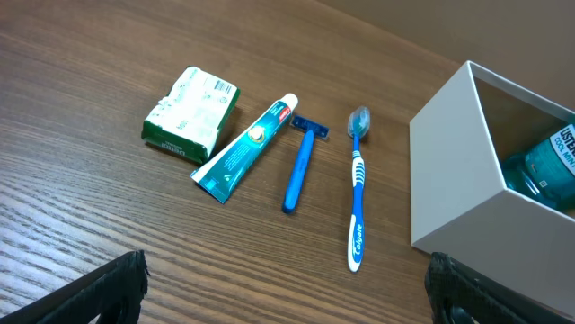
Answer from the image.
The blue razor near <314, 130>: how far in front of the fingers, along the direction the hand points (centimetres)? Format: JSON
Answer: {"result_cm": 22.4}
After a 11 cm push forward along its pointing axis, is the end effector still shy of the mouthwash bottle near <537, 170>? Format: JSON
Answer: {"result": true}
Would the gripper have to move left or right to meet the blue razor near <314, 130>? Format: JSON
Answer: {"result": "right"}
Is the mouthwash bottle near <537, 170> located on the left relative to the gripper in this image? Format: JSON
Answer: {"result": false}
